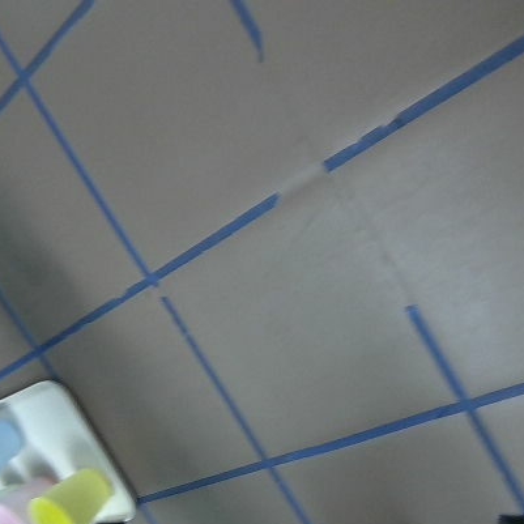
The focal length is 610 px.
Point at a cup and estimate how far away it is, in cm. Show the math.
Pixel: (62, 512)
Edges: (54, 486), (90, 522)
Span in the image = sqrt((90 - 54)^2 + (522 - 486)^2) = 51 px
True span ≈ 6.6 cm
Depth = focal length * true span / span in the image = 610 * 6.6 / 51 = 78.9 cm
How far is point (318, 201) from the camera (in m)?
0.525
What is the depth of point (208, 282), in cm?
61.4
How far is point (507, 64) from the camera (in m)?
0.420
